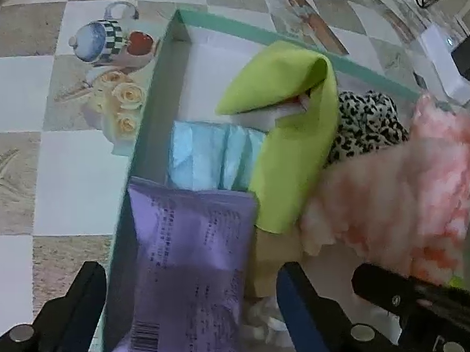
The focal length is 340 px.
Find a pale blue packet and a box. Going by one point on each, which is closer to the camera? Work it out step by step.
Pale blue packet: at (218, 157), depth: about 17.9 cm
Box: at (169, 38), depth: about 21.8 cm
Compare the depths: 17.9 < 21.8
Closer: pale blue packet
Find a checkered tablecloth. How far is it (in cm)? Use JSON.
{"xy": [0, 114], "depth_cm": 19.3}
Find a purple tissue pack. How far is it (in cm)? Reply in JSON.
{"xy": [185, 288], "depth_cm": 13.6}
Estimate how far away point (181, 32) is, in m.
0.233
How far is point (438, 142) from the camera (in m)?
0.166
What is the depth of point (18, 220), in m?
0.170
